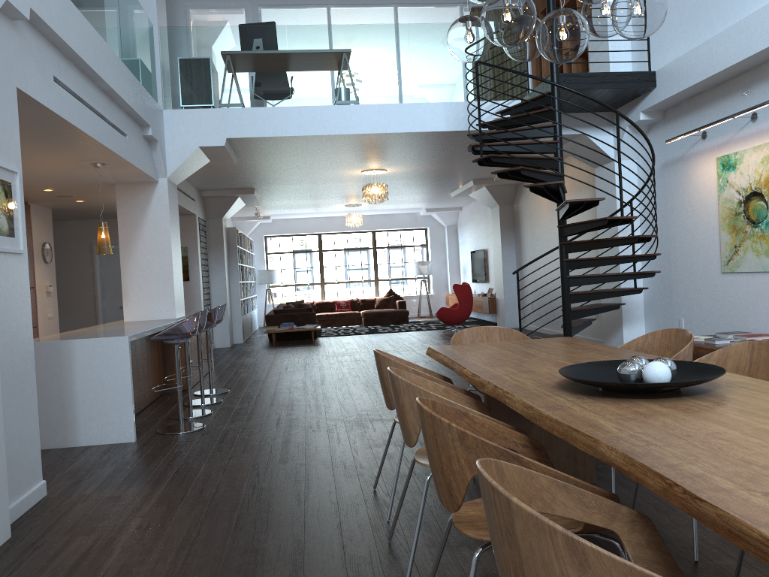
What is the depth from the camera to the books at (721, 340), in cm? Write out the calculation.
Opposite edges: (704, 342), (742, 339)
True size across the line of sight ≈ 34.6 cm
Size in the image = √((742 − 704)² + (342 − 339)²) = 38 px
Focal length ≈ 670 px
Depth = focal length × true size ÷ size in the image = 670 × 34.6 ÷ 38 = 610.1 cm
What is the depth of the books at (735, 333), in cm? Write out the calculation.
Opposite edges: (714, 335), (750, 332)
True size across the line of sight ≈ 34.9 cm
Size in the image = √((750 − 714)² + (335 − 332)²) = 36 px
Depth = focal length × true size ÷ size in the image = 670 × 34.9 ÷ 36 = 649.5 cm
